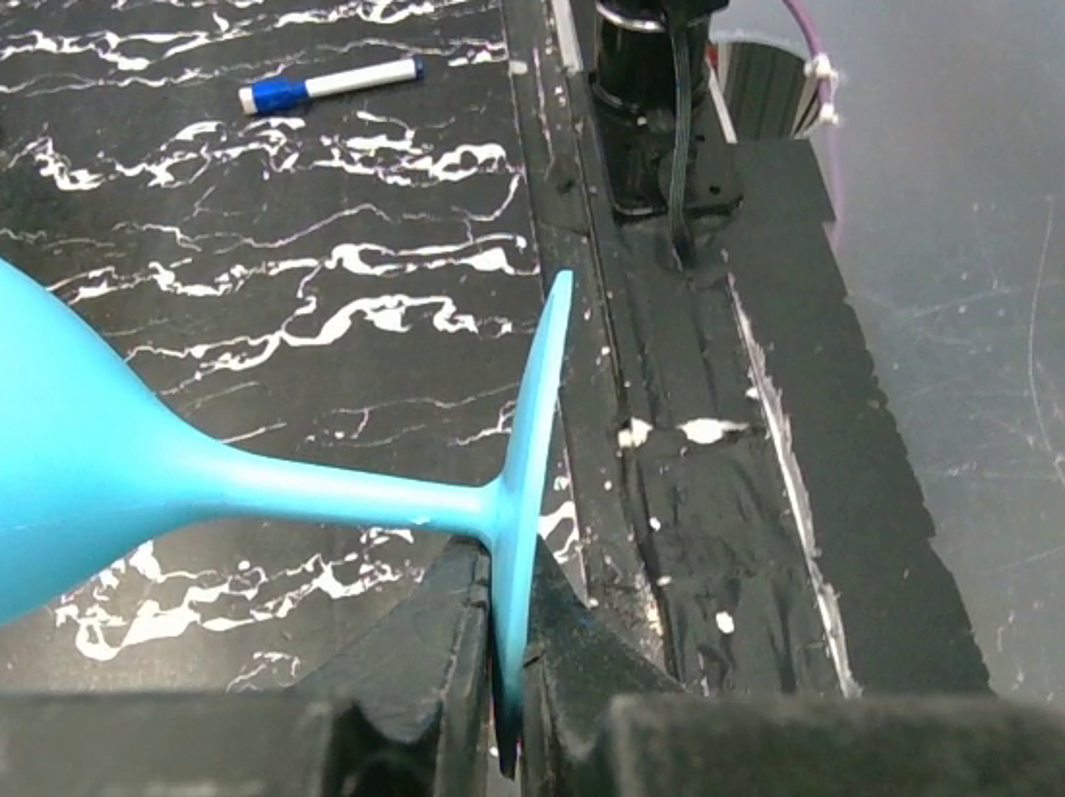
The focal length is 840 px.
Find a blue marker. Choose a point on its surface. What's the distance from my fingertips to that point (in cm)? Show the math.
Where the fingertips would meet: at (501, 545), depth ≈ 14.9 cm
Blue marker: at (272, 97), depth ≈ 50.2 cm
Ahead = object depth - fingertip depth = 50.2 - 14.9 = 35.3 cm
Right of the fingertips ≈ -14.4 cm
Down from the fingertips ≈ -22.7 cm
Straight-line distance = √(ahead² + right² + down²) = √(35.3² + (-14.4)² + (-22.7)²) = 44.4 cm
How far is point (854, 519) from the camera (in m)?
0.353
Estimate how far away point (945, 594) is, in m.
0.335
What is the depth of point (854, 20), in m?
0.519
